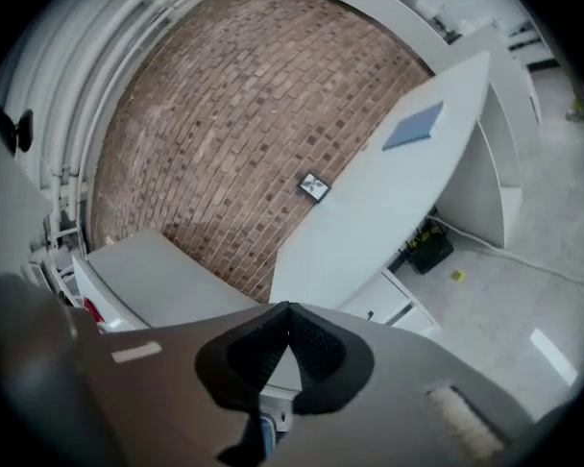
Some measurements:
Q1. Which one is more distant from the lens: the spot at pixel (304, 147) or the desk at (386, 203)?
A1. The spot at pixel (304, 147).

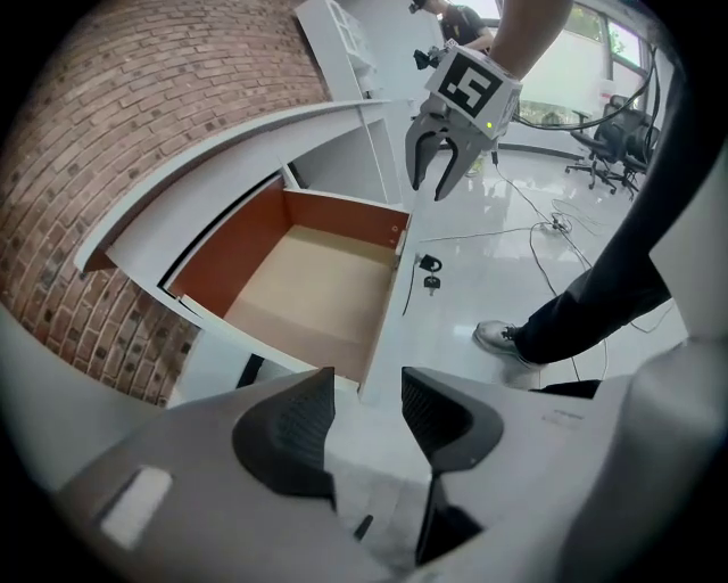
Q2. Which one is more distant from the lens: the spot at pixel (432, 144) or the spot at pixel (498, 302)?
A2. The spot at pixel (498, 302).

